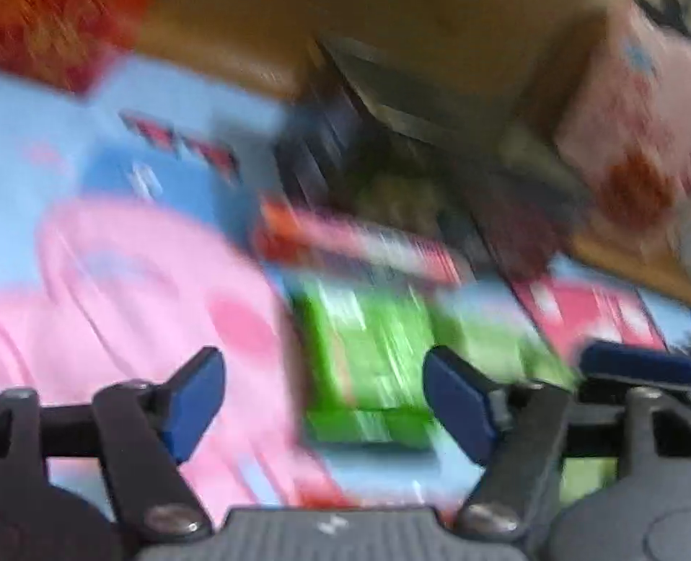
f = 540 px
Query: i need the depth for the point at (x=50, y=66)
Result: ~27.7 cm
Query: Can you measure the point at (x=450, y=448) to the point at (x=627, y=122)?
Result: ~38.4 cm
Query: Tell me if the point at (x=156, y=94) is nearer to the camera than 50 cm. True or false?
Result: true
